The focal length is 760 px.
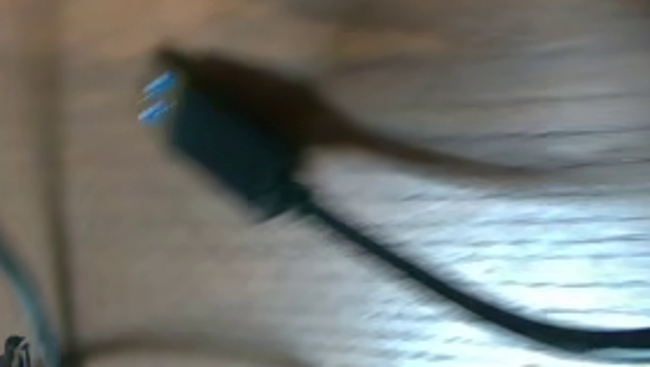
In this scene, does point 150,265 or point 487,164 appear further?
point 150,265

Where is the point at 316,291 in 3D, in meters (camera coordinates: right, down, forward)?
(-0.001, 0.021, 0.151)

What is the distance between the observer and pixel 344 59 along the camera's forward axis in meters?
0.133

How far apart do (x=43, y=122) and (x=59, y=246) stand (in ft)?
0.095

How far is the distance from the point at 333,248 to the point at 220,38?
0.045 metres

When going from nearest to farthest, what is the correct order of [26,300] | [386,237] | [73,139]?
[386,237] → [73,139] → [26,300]

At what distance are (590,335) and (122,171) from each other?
3.90 inches

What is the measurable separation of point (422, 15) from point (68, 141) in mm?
85

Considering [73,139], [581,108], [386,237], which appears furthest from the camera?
[73,139]

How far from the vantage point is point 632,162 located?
11.7cm

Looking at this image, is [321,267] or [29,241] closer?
[321,267]

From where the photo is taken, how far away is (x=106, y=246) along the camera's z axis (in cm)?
17.2

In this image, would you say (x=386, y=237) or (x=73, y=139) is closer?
(x=386, y=237)

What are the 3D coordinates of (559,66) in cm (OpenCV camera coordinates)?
(3.7, -1.9, 11.7)

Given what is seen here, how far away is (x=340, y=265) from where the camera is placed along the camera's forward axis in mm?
147

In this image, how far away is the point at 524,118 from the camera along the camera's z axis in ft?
0.401

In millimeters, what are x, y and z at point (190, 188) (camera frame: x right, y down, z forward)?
(-27, 1, 157)

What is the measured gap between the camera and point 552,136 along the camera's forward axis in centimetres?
12.1

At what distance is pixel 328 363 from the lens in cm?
15.5

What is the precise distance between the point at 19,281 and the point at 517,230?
0.400 feet

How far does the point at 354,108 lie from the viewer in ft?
0.444

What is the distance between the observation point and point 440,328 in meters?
0.141

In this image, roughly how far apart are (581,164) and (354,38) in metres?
0.044
